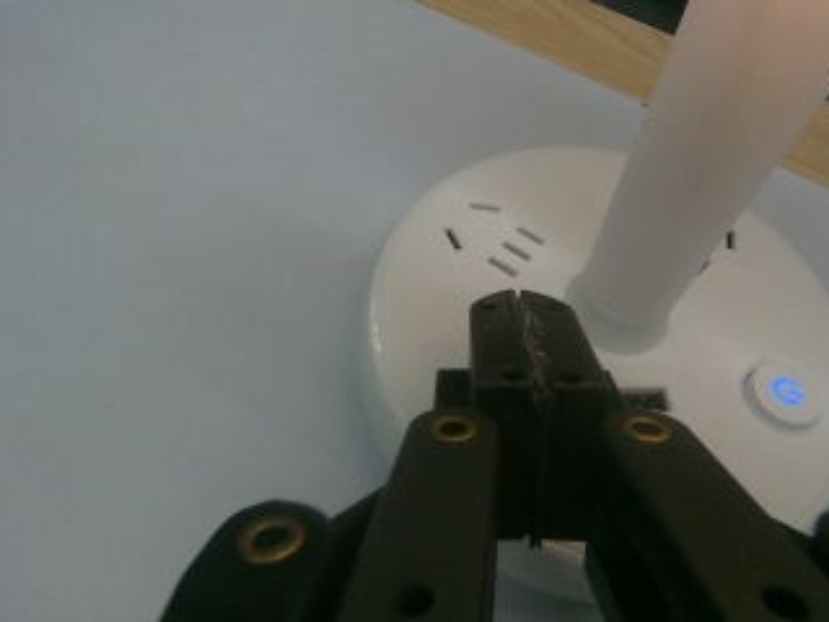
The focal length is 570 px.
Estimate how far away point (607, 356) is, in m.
0.125
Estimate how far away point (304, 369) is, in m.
0.149
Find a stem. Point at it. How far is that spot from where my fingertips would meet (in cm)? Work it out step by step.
Where the fingertips would meet: at (504, 343), depth ~ 11.2 cm
Stem: at (713, 156), depth ~ 8.3 cm
Forward = object depth - fingertip depth = 8.3 - 11.2 = -2.9 cm
Right of the fingertips ~ 2.9 cm
Down from the fingertips ~ -2.9 cm
Distance = sqrt(forward**2 + right**2 + down**2) = sqrt((-2.9)**2 + 2.9**2 + (-2.9)**2) = 5.0 cm
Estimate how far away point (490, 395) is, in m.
0.074
